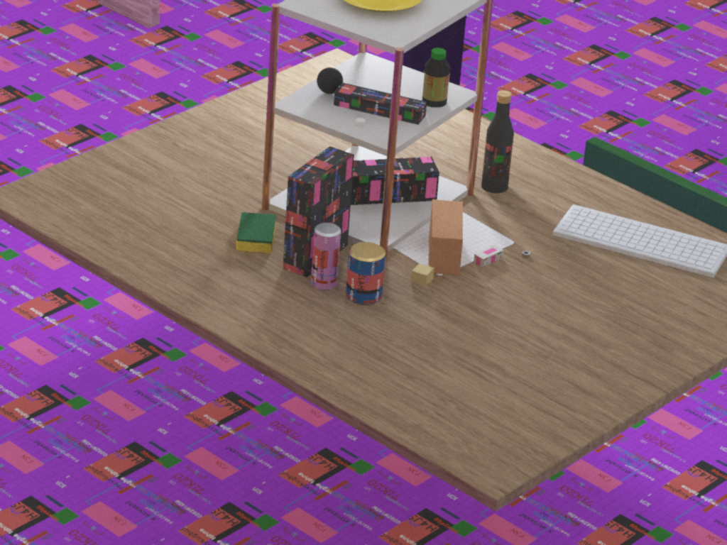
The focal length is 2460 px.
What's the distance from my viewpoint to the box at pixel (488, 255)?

5.13 metres.

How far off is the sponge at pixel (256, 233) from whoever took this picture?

5.13 metres.

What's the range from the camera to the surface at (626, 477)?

5.89 metres.

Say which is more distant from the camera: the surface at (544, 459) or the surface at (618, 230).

The surface at (618, 230).

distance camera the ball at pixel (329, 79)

5.18 metres.

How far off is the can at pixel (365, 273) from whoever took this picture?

4.93 metres.

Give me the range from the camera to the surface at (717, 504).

5.82 metres.

